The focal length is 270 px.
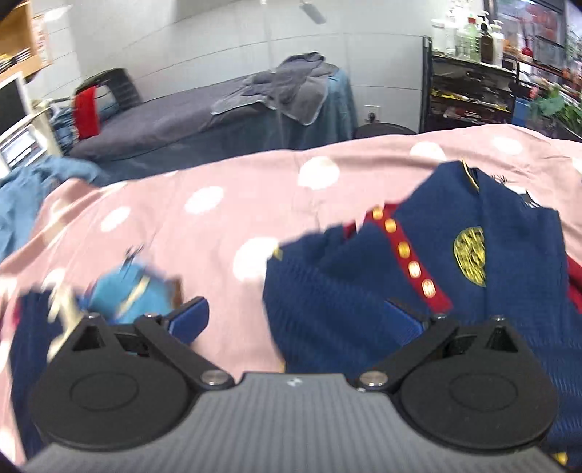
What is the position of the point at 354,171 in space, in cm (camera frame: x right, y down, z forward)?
(10.4, -10.8, 45.3)

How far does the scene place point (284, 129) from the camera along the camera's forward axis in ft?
2.593

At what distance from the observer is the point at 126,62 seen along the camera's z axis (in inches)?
51.75

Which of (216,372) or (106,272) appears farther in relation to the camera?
(106,272)

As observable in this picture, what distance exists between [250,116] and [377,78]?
800mm

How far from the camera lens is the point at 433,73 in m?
0.695

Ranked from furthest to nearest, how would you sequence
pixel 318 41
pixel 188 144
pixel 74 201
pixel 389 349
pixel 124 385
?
pixel 318 41, pixel 188 144, pixel 74 201, pixel 389 349, pixel 124 385

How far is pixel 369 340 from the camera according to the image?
24.0 centimetres

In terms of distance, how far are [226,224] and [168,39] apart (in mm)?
1543

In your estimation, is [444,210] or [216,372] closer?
[216,372]

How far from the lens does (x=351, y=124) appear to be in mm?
1025

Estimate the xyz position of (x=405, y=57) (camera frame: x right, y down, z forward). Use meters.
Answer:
(0.546, -0.866, 1.034)

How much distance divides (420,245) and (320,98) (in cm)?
65.8

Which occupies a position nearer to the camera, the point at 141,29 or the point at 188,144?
the point at 188,144

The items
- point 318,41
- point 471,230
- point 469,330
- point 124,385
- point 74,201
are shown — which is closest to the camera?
point 124,385

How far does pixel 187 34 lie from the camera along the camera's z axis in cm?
116.2

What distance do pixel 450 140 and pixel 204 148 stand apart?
780 millimetres

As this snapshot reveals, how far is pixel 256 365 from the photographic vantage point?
261 millimetres

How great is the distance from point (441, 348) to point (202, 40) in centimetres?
169.6

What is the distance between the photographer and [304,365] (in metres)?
0.227

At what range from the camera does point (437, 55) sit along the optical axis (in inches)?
26.14

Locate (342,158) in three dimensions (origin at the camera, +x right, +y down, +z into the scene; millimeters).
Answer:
(89, -140, 481)

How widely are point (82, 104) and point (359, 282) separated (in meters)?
1.718
